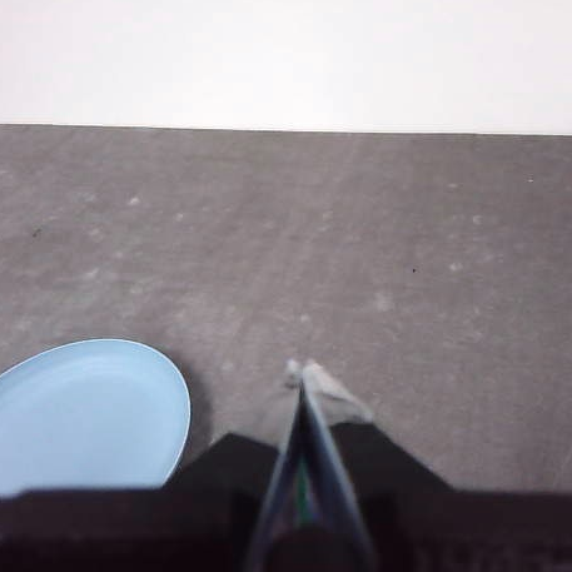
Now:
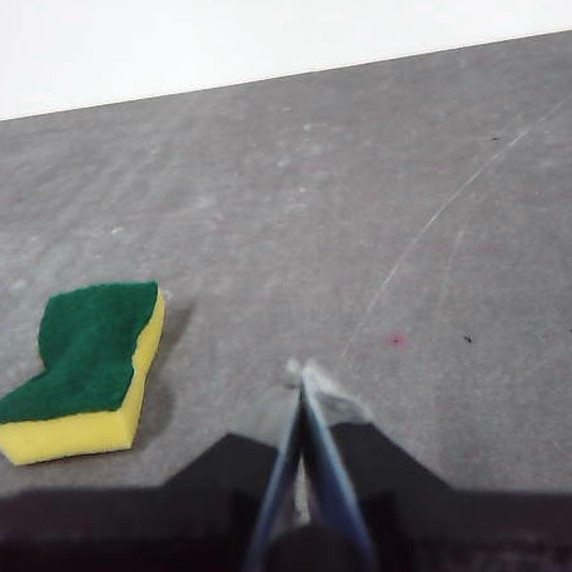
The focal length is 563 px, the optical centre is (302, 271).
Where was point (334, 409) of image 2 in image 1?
on the gripper
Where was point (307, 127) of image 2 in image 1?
[476, 219]
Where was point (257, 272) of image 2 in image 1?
[442, 412]
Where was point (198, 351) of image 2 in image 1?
hidden
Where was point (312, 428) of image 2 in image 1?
on the gripper
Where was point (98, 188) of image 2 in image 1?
[280, 255]
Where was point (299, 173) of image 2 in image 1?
[473, 287]
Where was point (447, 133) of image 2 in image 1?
out of view
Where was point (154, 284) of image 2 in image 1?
hidden
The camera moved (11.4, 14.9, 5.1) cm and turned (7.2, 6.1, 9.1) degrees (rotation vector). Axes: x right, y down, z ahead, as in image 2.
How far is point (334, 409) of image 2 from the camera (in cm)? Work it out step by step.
Same point in image 1: it moves with the camera, so can't triangulate
Depth ≈ 10.5 cm
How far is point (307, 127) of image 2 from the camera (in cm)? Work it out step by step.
Same point in image 1: (476, 219)
Lens distortion: small
Without the rotation = (476, 219) rotated by (-7.2, -6.1, -9.1) degrees = (407, 269)
Parallax in y = 269 - 127 = 142 px
Pixels from centre = 269 - 271 = -2 px
Depth = (focal length * move down - pixels from centre * move ahead) / parallax = (563 * 14.9 - (-2) * 5.1) / 142 = (8388.7 - (-10.2)) / 142 = 8398.9 / 142 = 59.1 cm
